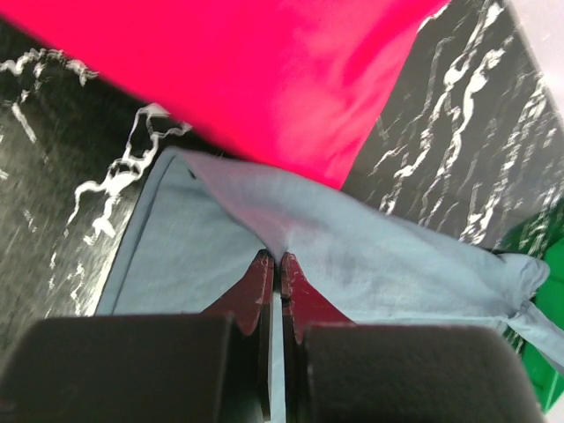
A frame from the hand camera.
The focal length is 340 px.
[INFO] lens-to-red-pink t-shirt at pixel 264,79 distance: 195 millimetres
[INFO] distance camera to the point at 320,43: 209 millimetres
[INFO] relative depth the point at 457,233 wrt the point at 195,92: 231 millimetres
